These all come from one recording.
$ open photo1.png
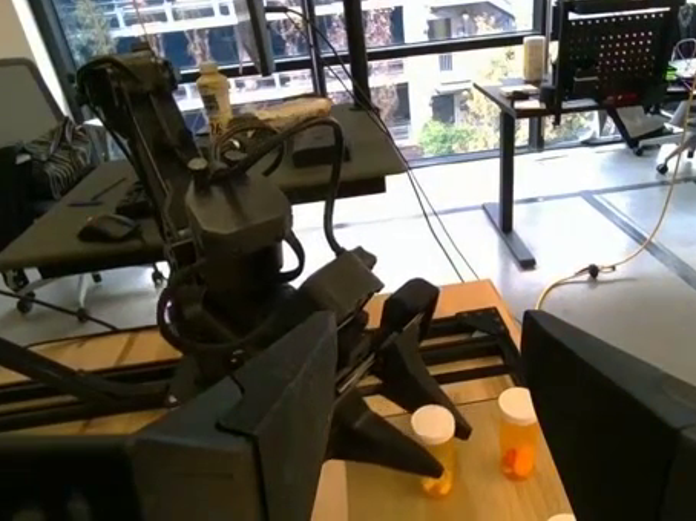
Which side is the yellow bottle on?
Right
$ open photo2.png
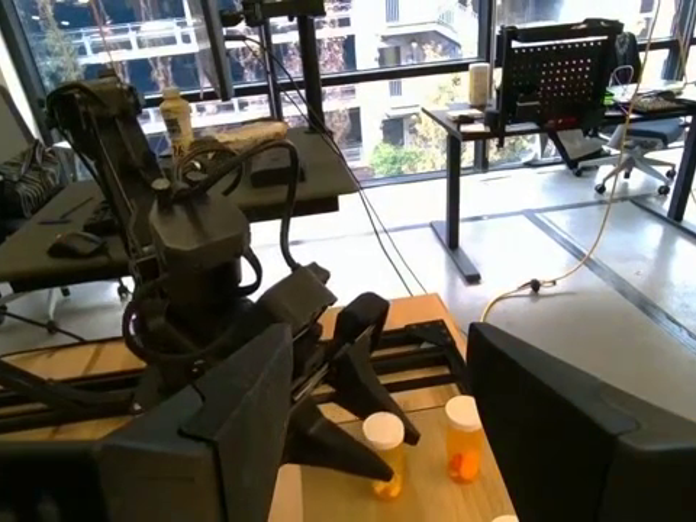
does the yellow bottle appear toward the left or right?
Right
